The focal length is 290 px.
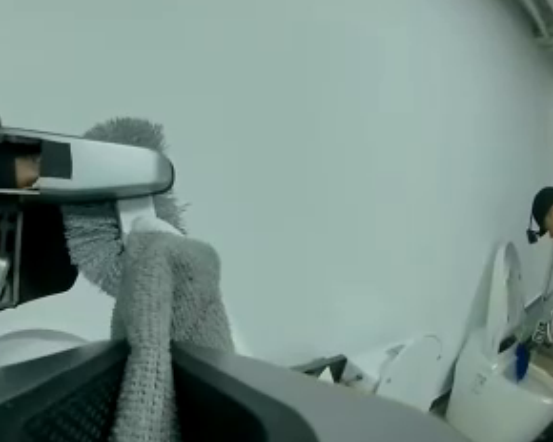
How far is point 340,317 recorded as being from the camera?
94.1cm

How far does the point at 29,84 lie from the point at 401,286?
1.283m

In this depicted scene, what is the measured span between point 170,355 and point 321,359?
89.6cm

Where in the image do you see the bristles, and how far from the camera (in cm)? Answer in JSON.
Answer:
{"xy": [96, 244], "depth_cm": 14.0}

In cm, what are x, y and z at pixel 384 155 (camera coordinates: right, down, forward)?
(35.6, -20.4, 97.7)

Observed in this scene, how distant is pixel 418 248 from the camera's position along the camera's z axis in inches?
44.44

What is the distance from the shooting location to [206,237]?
67.0 centimetres

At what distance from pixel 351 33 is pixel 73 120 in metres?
0.871

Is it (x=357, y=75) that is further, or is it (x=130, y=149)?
(x=357, y=75)

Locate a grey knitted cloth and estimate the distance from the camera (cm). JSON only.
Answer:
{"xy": [149, 366], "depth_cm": 8.6}

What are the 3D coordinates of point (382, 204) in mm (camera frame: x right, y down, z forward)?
(345, -49, 991)

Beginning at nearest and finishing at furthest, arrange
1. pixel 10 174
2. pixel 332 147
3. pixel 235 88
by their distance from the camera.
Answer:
pixel 10 174 → pixel 235 88 → pixel 332 147

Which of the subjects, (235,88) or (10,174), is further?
(235,88)

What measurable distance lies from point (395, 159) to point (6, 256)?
3.527 ft

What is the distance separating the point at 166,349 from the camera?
0.307 ft

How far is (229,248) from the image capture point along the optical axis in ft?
2.339

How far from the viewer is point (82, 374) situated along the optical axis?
0.065 meters

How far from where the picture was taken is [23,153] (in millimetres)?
101

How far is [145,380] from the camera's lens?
83 millimetres
